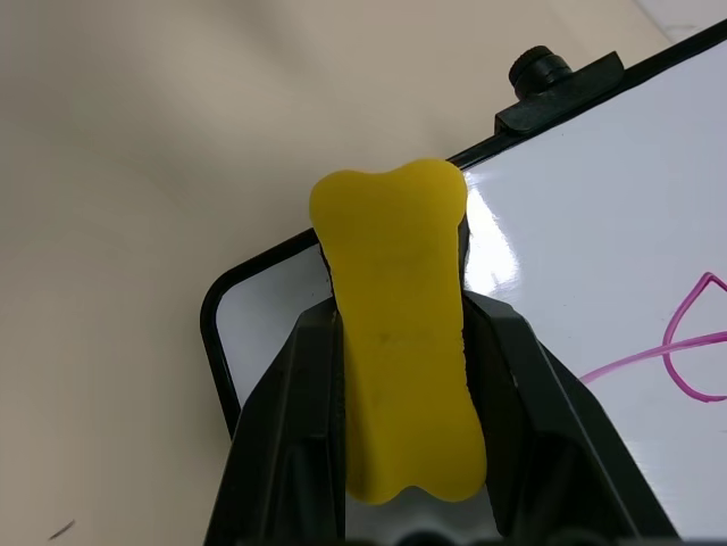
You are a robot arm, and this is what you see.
Question: Work out how far the spot at pixel (604, 206) is from the yellow eraser at pixel (398, 337). Reply in plain English.
Answer: Around 6.6 cm, point to point.

Question: Report the depth value at the yellow eraser at pixel (398, 337). Reply in plain English.
Answer: Looks like 8.3 cm.

Question: Report the point-to-point distance between the spot at pixel (376, 197) and the spot at pixel (527, 91). Reply in plain English.
Answer: approx 6.0 cm

Question: Give me the range from the camera to the spot at pixel (474, 267). Reply in plain English.
Answer: Close to 11.0 cm.

Question: what depth is the spot at pixel (411, 322) at
Reply in plain English.
Answer: Roughly 8.4 cm.

Question: Which is farther away in this picture, the spot at pixel (376, 197) or the spot at pixel (535, 223)? Reply in plain English.
Answer: The spot at pixel (535, 223), it's more distant.

Question: What is the true 3D distance from the spot at pixel (523, 418) to the spot at pixel (474, 267)? Reply in plain English.
Answer: Roughly 5.2 cm.

